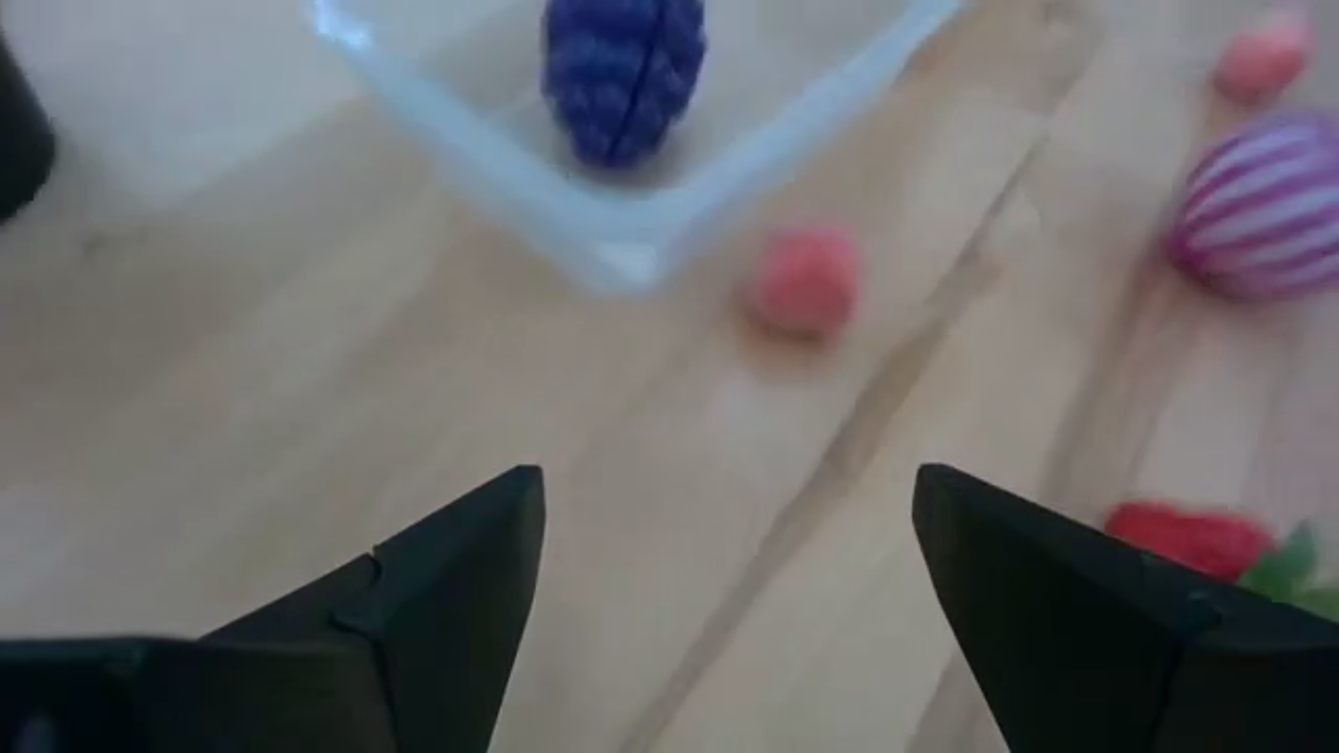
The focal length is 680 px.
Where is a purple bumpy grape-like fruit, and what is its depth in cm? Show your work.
Location: (624, 44)
Opposite edges: (545, 84), (695, 84)
Size in pixels = 695 - 545 = 150 px
True size: about 4.4 cm
Distance from the camera = focal length * true size / size in pixels = 680 * 4.4 / 150 = 19.9 cm
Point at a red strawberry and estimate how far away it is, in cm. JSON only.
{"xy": [1216, 542], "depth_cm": 14.0}
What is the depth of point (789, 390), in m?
0.179
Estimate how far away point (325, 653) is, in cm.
5.1
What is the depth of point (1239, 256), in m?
0.194
